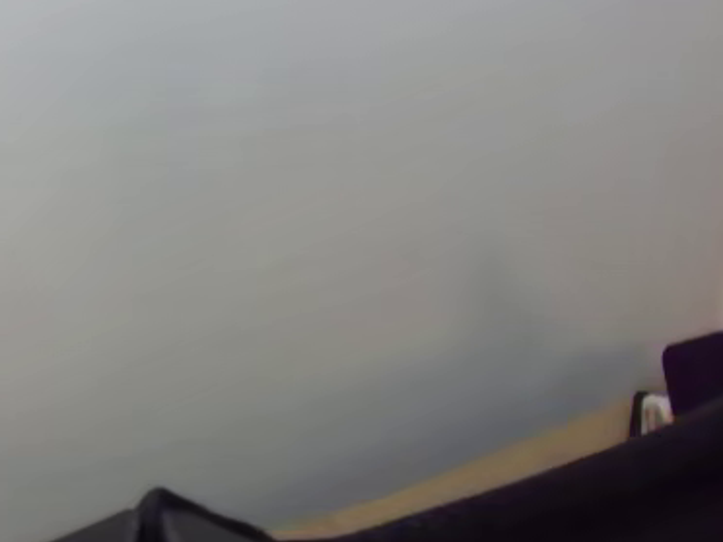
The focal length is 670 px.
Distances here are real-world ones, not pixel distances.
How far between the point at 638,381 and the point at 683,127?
388mm

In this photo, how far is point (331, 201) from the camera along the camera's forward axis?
0.626 metres

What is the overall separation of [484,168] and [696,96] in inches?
18.41

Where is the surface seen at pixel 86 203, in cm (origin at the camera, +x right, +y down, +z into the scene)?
(-21.7, -5.8, 50.5)

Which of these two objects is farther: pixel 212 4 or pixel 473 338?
pixel 473 338

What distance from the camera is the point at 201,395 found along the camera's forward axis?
607 mm

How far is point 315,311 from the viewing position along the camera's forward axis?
65.0 cm

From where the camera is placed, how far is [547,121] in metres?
0.749

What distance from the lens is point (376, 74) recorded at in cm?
61.6

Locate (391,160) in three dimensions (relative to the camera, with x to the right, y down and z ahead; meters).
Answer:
(0.032, -0.107, 0.650)

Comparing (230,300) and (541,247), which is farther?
(541,247)

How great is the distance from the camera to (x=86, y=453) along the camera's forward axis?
1.839 ft

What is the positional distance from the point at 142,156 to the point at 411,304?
12.64 inches

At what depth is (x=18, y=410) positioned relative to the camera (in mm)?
516

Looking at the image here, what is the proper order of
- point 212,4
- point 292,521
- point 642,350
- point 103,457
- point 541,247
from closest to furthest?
point 212,4 < point 103,457 < point 292,521 < point 541,247 < point 642,350

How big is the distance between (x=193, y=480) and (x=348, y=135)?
0.368 meters

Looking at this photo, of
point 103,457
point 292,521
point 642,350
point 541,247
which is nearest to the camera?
point 103,457

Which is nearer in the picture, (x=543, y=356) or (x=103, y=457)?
(x=103, y=457)

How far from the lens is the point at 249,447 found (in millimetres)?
652

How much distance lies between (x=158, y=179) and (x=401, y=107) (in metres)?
0.247

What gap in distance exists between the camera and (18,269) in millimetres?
488

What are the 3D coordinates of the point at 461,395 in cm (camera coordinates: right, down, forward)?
(12.3, 14.3, 78.9)

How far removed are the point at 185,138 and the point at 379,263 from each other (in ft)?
0.772
